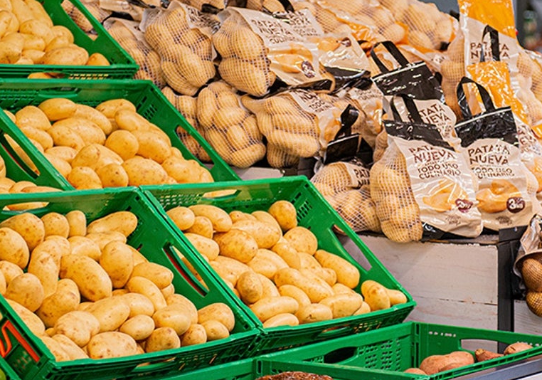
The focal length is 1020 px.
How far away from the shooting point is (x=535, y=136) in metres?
3.47

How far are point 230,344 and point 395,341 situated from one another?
2.04ft

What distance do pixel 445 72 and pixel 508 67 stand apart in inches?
8.7

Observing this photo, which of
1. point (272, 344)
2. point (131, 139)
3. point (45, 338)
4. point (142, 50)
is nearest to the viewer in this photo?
point (45, 338)

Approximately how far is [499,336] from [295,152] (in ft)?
3.25

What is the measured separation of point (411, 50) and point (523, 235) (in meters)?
1.19

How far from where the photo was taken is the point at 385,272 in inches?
117

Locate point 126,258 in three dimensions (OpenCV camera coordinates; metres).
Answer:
(-0.34, 0.16, 2.46)

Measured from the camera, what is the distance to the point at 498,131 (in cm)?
320

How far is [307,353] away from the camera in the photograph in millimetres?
2571

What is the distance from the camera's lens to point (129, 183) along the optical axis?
9.86 ft

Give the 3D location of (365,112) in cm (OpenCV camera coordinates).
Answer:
(31, -26, 341)

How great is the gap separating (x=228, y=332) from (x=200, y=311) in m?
0.09

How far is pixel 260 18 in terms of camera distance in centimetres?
359

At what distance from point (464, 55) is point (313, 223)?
0.87 metres

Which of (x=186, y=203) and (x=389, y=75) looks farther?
(x=389, y=75)

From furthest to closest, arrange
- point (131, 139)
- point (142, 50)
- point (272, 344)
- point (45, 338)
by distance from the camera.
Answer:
1. point (142, 50)
2. point (131, 139)
3. point (272, 344)
4. point (45, 338)

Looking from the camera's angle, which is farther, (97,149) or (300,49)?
(300,49)

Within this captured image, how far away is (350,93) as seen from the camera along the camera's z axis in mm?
3488

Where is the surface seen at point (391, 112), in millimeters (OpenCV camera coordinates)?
(386, -247, 3263)

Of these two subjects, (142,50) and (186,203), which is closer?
(186,203)

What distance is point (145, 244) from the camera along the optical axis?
8.72ft

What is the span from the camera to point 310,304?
2651mm
